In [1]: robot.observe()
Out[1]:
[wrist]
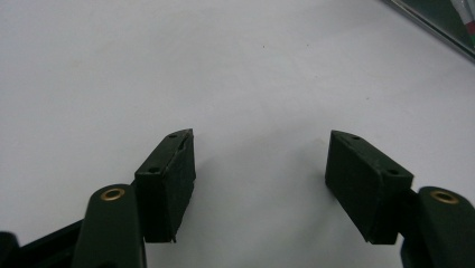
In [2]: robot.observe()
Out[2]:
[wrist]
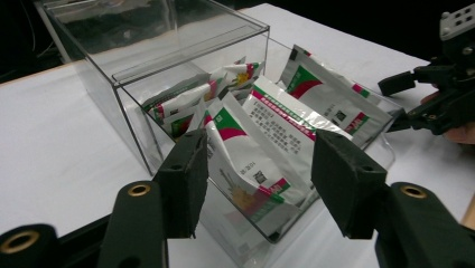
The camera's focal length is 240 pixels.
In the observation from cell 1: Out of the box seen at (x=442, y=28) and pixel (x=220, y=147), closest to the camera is pixel (x=220, y=147).
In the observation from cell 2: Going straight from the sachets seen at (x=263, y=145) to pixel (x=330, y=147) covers 66 mm.
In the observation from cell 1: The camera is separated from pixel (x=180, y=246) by 94 mm.
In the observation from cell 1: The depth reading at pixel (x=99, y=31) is 158 mm.
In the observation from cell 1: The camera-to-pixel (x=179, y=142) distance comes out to 84 mm.
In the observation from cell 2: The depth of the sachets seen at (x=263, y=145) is 150 mm.
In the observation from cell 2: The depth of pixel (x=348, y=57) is 423 mm.
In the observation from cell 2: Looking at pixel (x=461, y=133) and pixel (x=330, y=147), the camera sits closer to pixel (x=330, y=147).
